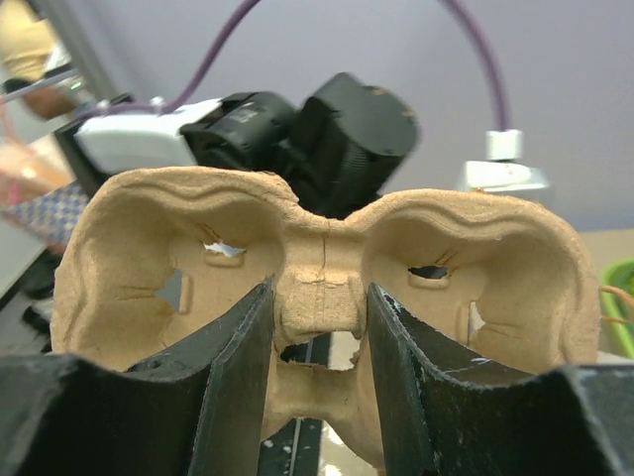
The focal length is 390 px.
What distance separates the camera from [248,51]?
590mm

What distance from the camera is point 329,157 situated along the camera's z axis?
23.6 cm

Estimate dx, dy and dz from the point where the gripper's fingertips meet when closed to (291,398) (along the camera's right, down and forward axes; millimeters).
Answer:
(-11, 41, 0)

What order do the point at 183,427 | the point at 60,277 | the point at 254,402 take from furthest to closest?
the point at 60,277 → the point at 254,402 → the point at 183,427

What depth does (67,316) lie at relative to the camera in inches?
5.92

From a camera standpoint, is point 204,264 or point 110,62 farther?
point 110,62

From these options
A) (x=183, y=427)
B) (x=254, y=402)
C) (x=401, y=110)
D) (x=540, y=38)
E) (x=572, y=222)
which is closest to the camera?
(x=183, y=427)

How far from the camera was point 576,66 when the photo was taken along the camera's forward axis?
0.556m

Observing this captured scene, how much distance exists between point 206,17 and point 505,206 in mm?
585

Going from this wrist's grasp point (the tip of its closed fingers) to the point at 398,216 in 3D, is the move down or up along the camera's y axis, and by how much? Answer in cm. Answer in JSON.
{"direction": "up", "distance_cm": 2.8}

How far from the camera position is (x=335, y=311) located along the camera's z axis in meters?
0.138

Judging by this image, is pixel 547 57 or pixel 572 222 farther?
pixel 572 222

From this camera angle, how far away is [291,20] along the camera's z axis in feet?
1.820

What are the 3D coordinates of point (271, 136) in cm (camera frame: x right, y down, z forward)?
(-3.9, -7.9, 28.5)

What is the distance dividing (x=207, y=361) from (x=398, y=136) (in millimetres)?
188

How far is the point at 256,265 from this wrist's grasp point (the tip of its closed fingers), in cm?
4.3

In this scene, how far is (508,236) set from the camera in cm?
14.9

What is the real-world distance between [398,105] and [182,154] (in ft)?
0.573

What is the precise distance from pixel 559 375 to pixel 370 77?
0.625m

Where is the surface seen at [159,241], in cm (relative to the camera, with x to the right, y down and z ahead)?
(-7.6, -0.1, 17.8)

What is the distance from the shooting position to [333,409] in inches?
5.85

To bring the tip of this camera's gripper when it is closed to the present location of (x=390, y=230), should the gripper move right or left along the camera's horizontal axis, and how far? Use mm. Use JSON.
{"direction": "right", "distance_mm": 27}

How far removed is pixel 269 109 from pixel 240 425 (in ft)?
0.832

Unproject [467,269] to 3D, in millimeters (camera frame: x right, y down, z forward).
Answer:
(64, 11, 174)

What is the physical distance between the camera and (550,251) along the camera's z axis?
0.147 m

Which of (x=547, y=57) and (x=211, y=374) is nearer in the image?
(x=211, y=374)

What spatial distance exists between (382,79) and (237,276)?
51.2 centimetres
